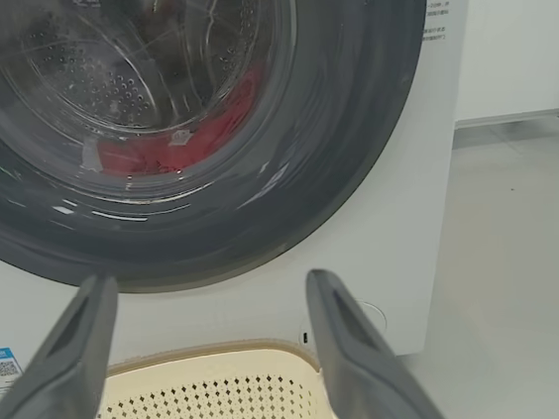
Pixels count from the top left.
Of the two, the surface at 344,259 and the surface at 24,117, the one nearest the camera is the surface at 24,117.
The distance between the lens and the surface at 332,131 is 42 cm.
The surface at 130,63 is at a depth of 47 cm.
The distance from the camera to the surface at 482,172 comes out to 112 cm.
